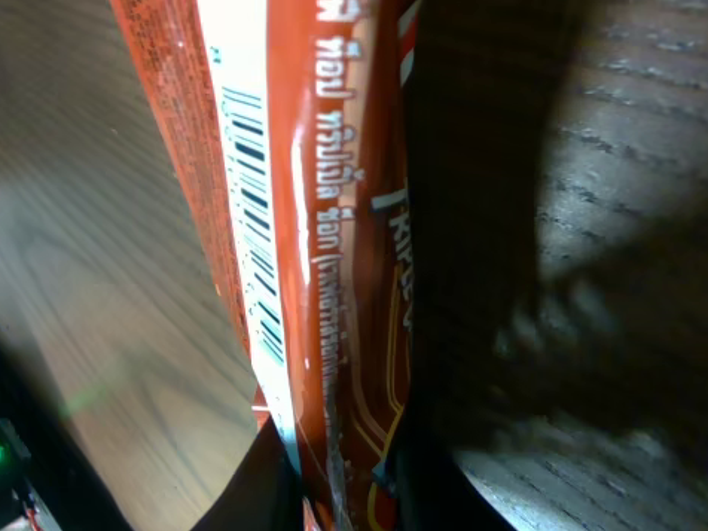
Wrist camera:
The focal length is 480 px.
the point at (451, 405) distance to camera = 87 millimeters
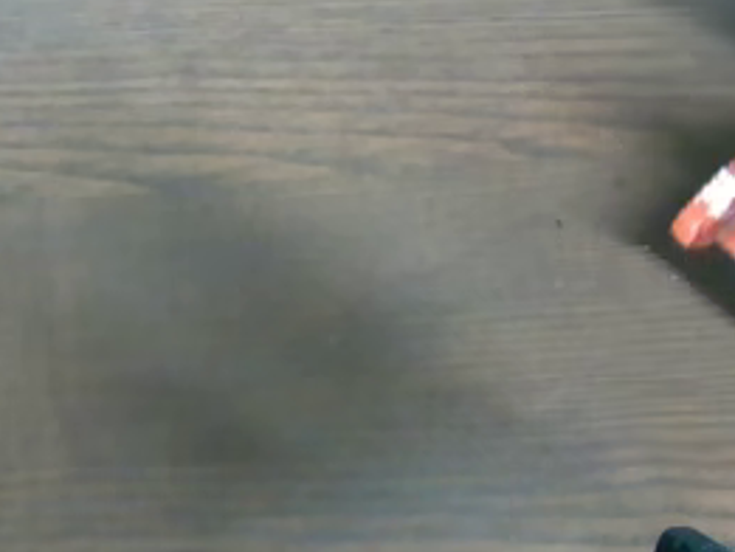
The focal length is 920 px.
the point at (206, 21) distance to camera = 465 millimeters
